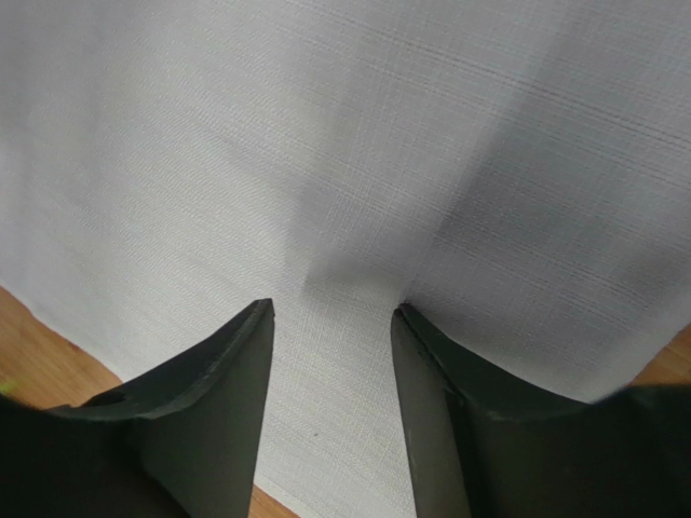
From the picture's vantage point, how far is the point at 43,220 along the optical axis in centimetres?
22.7

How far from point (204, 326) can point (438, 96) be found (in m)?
0.135

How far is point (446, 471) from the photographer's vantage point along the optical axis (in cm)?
7.3

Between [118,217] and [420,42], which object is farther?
[118,217]

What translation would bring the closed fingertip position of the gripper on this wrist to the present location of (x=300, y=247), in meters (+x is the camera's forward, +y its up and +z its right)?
(0.011, 0.020, -0.012)

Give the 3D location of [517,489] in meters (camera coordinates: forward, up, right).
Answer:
(0.053, -0.026, 0.020)

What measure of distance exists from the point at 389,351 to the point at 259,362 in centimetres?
6.1

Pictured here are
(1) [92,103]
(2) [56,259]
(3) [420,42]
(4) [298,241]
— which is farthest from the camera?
(2) [56,259]

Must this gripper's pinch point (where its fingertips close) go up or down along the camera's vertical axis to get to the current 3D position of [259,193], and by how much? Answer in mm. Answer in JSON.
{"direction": "up", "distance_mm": 39}

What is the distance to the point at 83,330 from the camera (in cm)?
24.6

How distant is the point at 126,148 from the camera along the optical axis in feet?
0.598

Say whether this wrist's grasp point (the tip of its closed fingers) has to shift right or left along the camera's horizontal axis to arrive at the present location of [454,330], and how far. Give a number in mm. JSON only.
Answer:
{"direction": "right", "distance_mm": 38}

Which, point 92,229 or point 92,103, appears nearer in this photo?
point 92,103

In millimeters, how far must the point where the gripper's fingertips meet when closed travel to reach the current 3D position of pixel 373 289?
15

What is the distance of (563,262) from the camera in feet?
0.407

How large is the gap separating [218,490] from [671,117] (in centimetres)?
12.0

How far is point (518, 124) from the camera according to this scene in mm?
117

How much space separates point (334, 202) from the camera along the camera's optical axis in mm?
149

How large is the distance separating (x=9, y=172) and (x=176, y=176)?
0.115m

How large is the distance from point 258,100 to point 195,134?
31 millimetres

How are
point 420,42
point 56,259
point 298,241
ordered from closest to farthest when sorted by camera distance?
1. point 420,42
2. point 298,241
3. point 56,259

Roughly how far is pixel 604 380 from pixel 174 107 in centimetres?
16.3

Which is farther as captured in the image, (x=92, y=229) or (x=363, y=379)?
(x=92, y=229)

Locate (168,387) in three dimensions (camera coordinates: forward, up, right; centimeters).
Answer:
(7.9, -2.2, -3.0)

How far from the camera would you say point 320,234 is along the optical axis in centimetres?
15.6

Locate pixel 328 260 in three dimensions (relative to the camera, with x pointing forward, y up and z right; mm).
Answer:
(158, -1, -6)

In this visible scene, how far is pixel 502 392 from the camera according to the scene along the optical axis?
7.7 cm
